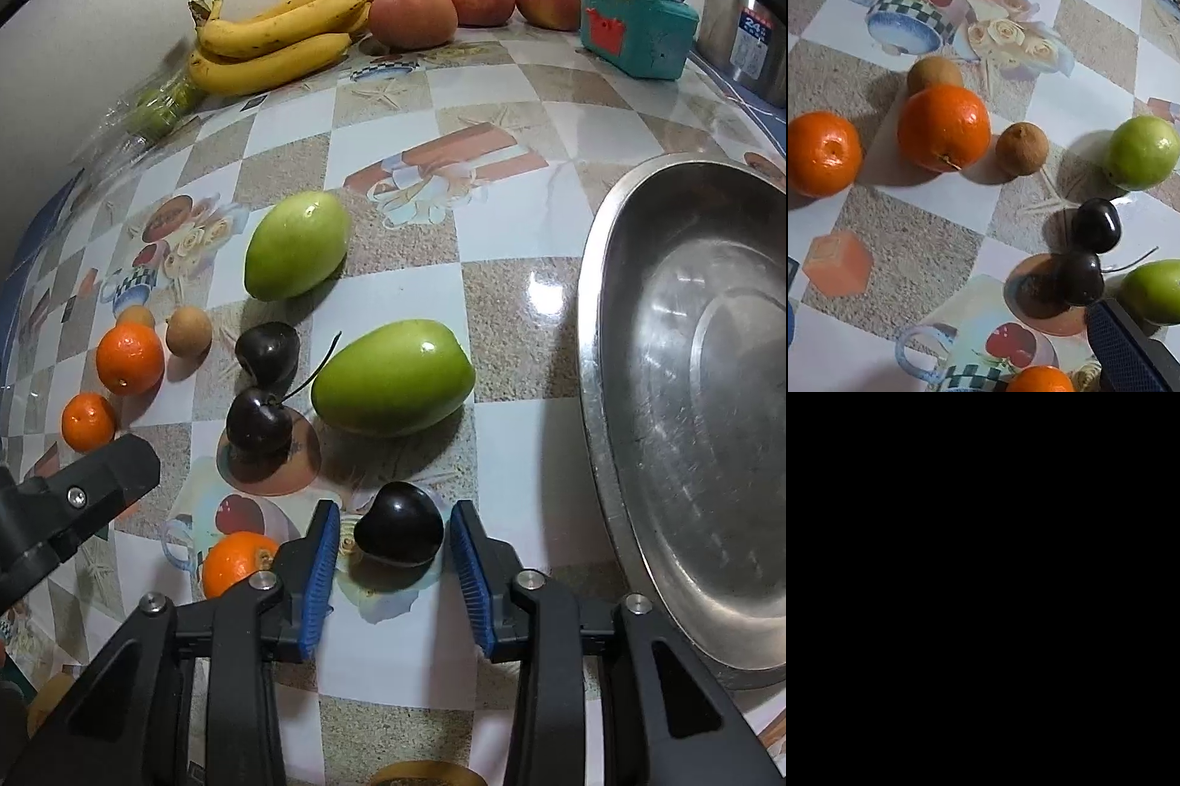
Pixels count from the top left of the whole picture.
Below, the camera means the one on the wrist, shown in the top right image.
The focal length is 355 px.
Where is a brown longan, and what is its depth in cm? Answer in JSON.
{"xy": [1020, 147], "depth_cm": 15.8}
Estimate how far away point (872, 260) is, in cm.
15.7
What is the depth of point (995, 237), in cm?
16.9
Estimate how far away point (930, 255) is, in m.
0.162
